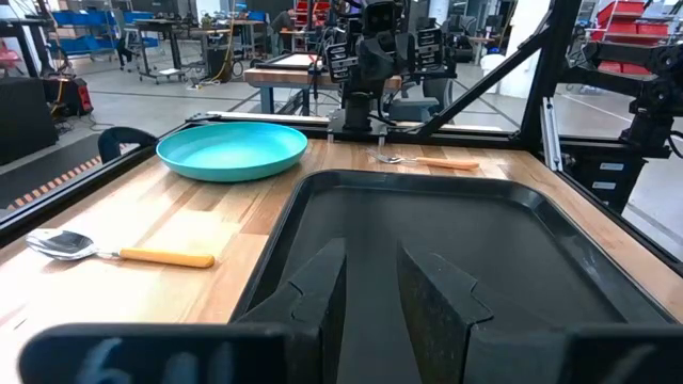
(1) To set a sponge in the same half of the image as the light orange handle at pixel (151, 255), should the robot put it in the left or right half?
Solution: left
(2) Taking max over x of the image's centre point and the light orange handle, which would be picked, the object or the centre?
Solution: the centre
